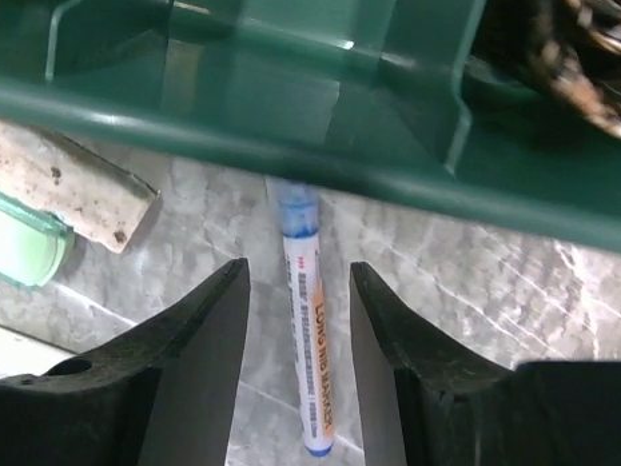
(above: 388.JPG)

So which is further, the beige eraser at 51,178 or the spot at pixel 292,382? the spot at pixel 292,382
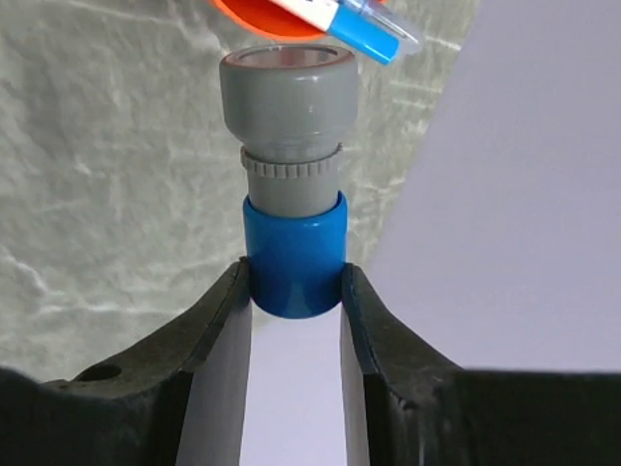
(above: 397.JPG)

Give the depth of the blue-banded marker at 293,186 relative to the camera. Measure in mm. 125 mm
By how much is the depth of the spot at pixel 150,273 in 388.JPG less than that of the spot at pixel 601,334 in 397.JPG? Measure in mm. 300 mm
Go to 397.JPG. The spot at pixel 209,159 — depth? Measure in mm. 368 mm
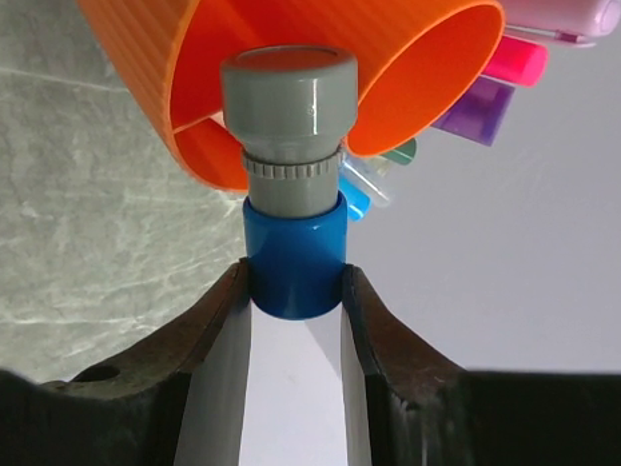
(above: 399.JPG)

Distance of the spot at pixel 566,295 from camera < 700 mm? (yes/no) yes
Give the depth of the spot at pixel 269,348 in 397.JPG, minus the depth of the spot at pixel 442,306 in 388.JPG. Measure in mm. 441 mm
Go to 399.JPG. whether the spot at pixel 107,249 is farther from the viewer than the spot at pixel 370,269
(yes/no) no
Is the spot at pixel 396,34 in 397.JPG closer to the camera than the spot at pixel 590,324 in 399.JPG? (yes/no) yes
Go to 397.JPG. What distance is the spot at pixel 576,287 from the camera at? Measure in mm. 478 mm
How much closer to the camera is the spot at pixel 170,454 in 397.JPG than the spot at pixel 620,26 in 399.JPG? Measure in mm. 296 mm
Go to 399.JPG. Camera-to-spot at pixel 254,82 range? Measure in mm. 110 mm
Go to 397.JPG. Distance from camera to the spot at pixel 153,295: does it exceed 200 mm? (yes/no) yes
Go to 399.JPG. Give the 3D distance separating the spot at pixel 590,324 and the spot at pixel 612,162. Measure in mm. 137 mm
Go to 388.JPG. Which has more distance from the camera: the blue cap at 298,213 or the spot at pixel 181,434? the blue cap at 298,213
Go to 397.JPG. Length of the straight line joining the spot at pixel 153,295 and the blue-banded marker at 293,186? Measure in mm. 341 mm
